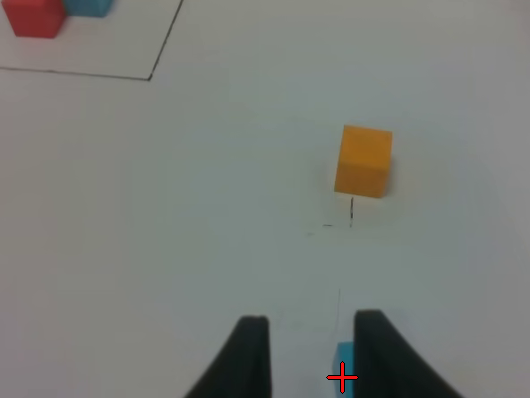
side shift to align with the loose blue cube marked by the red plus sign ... 31 millimeters to the right
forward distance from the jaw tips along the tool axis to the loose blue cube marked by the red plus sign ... 166 millimeters
